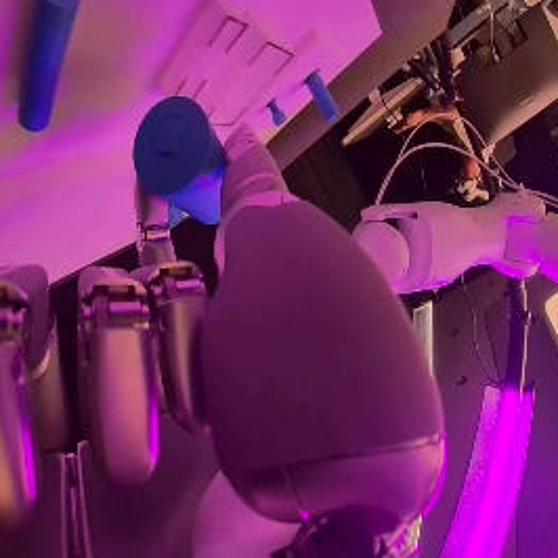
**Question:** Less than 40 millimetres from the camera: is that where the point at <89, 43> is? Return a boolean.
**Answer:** false

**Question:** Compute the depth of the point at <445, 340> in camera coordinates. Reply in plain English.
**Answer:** The point at <445, 340> has a depth from the camera of 245.8 centimetres.

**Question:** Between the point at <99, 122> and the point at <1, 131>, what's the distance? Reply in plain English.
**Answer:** As the crow flies, the point at <99, 122> to the point at <1, 131> is 5.7 centimetres.

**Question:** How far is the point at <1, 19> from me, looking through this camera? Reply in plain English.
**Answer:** From the viewpoint of this photo, the point at <1, 19> is 4.2 centimetres away.

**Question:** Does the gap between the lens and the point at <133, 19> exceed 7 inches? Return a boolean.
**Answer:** false

